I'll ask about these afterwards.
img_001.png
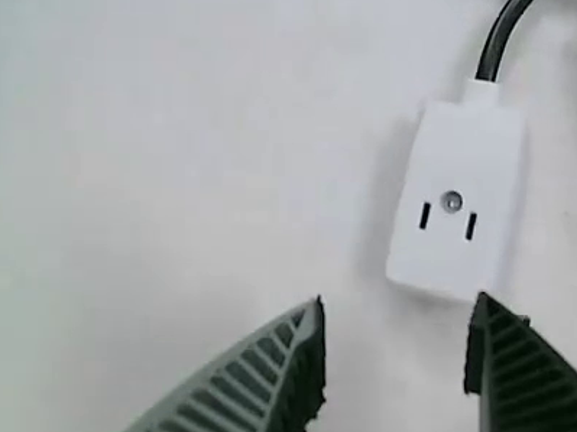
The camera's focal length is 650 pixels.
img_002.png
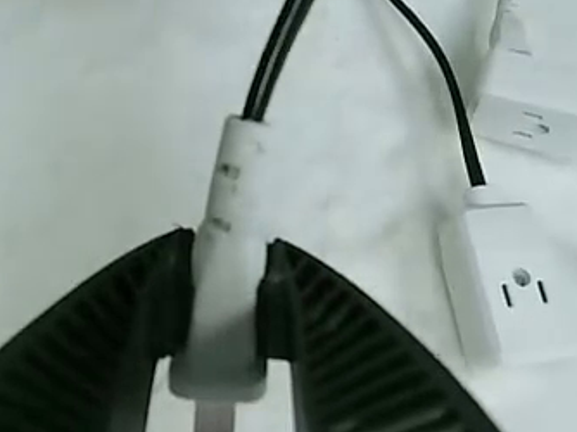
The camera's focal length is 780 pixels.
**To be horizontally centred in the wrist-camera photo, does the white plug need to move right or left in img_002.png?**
left

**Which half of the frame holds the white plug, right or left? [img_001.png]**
right

